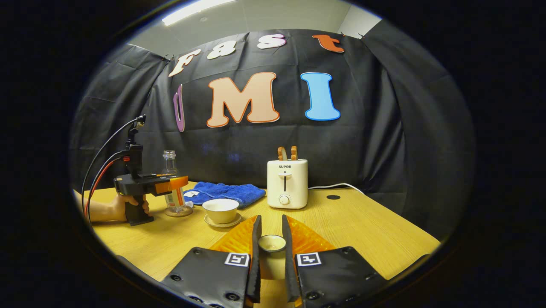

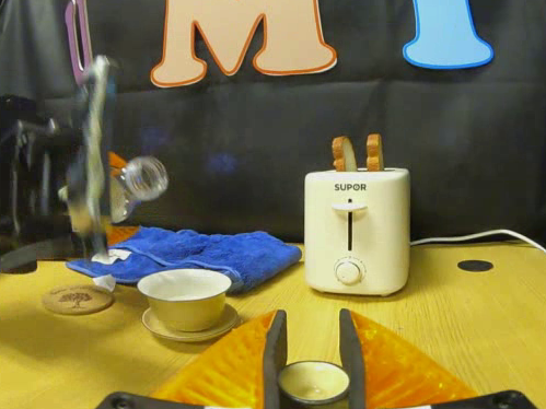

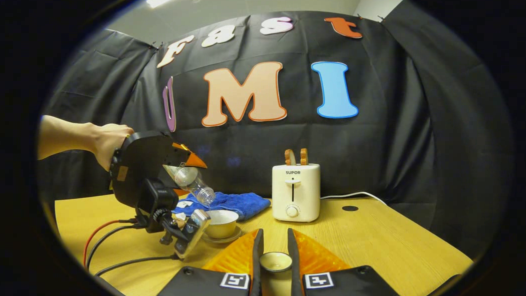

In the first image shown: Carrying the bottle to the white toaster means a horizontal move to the right in the frame.
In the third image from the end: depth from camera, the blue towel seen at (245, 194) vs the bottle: farther
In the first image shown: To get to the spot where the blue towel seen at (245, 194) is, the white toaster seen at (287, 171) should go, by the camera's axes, 5.5 inches to the left, 3.9 inches down and 2.4 inches forward.
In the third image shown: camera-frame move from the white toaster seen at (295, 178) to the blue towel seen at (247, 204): 5.4 inches to the left, 3.9 inches down and 2.6 inches forward
